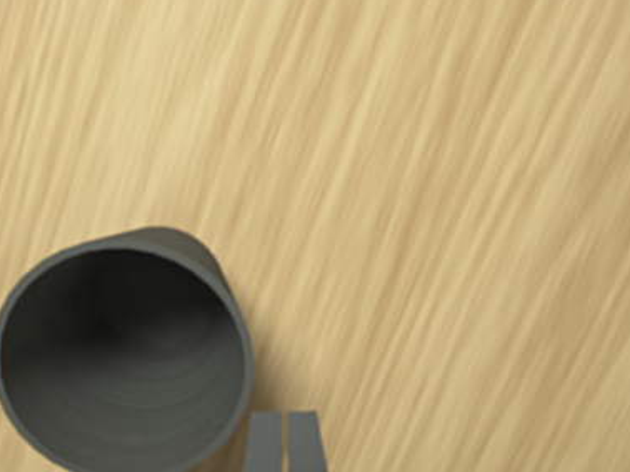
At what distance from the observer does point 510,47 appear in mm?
309

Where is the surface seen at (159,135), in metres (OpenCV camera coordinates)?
(-0.069, -0.044, 0.303)

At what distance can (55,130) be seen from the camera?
29.8 cm

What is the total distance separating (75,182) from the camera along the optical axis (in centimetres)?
30.3

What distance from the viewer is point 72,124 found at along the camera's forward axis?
11.74 inches

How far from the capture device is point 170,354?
312mm

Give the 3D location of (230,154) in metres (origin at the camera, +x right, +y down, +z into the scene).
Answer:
(-0.038, -0.036, 0.307)

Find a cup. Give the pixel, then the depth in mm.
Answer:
[124, 356], 302 mm

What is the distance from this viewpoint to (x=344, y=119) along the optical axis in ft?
1.01

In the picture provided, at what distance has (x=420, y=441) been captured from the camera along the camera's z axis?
34.3 centimetres

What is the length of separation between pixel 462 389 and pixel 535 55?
0.16 meters

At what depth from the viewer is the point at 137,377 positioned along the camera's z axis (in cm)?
29.1
